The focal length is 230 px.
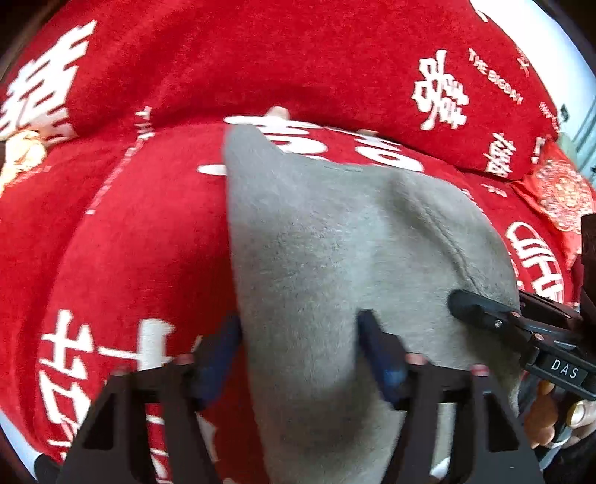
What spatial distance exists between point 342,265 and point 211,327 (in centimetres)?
9.8

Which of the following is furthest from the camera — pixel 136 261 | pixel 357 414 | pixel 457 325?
pixel 136 261

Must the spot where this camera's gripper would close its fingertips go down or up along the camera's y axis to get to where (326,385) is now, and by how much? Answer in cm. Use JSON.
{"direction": "down", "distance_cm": 2.4}

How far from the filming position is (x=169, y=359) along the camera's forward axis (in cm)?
12.8

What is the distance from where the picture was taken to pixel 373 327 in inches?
3.86

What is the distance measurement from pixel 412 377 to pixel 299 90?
0.392 metres

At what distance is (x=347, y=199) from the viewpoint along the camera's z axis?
167 mm

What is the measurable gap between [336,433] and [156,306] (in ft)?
0.476

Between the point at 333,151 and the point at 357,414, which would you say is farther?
the point at 333,151

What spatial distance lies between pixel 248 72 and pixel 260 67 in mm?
20

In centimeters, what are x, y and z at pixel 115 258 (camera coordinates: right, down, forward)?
(-16.6, 0.4, 15.8)

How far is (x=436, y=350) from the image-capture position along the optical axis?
116mm

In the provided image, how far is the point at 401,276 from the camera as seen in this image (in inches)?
5.47

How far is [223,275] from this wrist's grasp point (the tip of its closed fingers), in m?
0.071

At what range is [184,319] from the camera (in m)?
0.144

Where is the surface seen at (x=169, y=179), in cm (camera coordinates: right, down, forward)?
(-15.3, -8.7, 22.8)

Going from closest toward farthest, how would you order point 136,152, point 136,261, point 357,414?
point 357,414, point 136,261, point 136,152

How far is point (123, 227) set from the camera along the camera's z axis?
179mm

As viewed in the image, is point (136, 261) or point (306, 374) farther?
point (136, 261)

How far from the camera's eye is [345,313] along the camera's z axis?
0.109 meters

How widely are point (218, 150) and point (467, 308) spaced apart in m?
0.321

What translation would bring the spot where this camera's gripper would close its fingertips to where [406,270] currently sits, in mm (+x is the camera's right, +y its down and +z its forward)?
(71, -24, 11)

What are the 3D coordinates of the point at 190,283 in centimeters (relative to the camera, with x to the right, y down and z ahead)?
(-8.2, 2.2, 15.9)

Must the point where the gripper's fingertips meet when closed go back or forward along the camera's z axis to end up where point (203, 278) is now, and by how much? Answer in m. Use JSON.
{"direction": "forward", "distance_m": 0.032}

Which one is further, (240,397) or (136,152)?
(136,152)

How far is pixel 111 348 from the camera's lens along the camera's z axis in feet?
0.389
